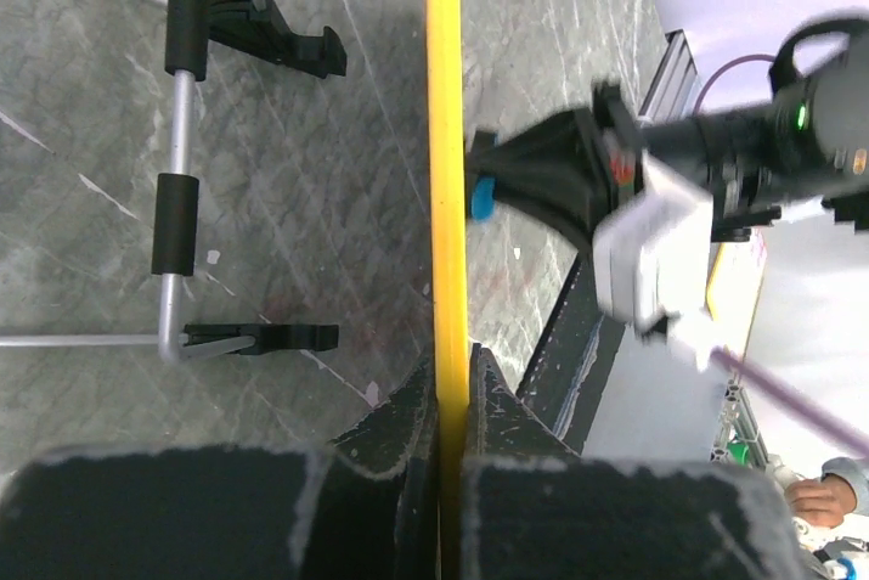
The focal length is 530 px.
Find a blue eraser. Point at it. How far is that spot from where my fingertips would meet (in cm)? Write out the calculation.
Where the fingertips would meet: at (466, 356), depth ≈ 14.9 cm
Blue eraser: at (480, 207), depth ≈ 32.2 cm
Ahead = object depth − fingertip depth = 32.2 − 14.9 = 17.3 cm
Right of the fingertips ≈ 0.1 cm
Down from the fingertips ≈ -7.1 cm
Distance = √(ahead² + right² + down²) = √(17.3² + 0.1² + (-7.1)²) = 18.7 cm
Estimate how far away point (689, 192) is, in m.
0.219
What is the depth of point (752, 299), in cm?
99.0
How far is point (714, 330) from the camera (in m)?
0.223
